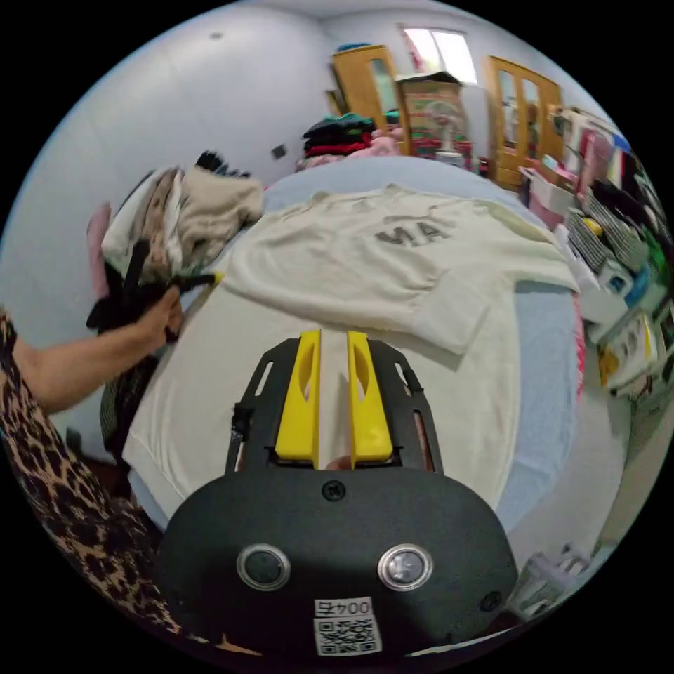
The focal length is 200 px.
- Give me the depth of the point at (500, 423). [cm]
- About 13.2 cm
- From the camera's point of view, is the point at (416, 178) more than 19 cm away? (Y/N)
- Y
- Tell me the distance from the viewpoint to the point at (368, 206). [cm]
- About 36.3 cm
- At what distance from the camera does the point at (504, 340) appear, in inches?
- About 6.5 in
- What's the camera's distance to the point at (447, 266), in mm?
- About 228 mm
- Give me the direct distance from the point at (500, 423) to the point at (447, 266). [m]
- About 0.200 m
